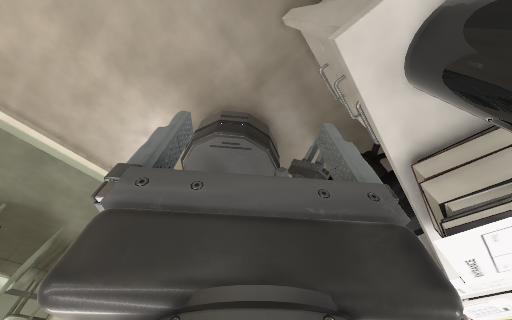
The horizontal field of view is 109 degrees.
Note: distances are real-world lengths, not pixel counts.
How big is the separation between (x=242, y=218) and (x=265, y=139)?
0.842 metres

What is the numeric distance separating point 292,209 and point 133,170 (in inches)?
2.56

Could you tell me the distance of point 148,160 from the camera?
99mm

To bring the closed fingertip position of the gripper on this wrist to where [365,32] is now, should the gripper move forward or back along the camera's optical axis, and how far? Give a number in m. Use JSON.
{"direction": "forward", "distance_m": 0.035}

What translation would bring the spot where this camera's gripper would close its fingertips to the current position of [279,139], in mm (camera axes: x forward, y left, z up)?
(972, -144, 98)

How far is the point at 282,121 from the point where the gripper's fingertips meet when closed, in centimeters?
93.0

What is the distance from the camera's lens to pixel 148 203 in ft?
0.207

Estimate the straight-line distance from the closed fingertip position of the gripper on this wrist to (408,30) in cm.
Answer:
19.7

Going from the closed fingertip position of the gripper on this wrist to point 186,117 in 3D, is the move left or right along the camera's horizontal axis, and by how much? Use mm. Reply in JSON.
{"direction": "left", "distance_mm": 55}

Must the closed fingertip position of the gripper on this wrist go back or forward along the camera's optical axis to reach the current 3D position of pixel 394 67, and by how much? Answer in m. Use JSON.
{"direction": "forward", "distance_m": 0.056}

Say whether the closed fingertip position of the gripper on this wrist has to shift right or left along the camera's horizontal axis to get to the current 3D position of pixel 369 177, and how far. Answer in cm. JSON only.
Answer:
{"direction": "right", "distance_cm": 6.4}

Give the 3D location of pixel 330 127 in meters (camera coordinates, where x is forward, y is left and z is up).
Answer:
(0.151, -0.061, 0.027)

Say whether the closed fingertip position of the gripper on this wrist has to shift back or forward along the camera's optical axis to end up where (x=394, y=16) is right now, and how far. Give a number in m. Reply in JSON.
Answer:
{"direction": "forward", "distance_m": 0.027}

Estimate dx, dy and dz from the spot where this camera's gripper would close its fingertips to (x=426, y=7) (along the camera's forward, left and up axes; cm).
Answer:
(2.2, -16.9, 12.4)

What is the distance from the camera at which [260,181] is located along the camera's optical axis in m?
0.076

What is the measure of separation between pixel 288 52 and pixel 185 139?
0.872 m

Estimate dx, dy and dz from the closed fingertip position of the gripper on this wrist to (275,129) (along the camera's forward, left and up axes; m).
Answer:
(0.929, -0.115, 0.152)

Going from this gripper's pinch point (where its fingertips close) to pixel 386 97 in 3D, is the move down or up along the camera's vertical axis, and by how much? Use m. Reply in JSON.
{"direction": "up", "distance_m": 0.053}

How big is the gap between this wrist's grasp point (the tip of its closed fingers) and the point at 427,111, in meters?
0.252

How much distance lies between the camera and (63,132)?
1.113 m
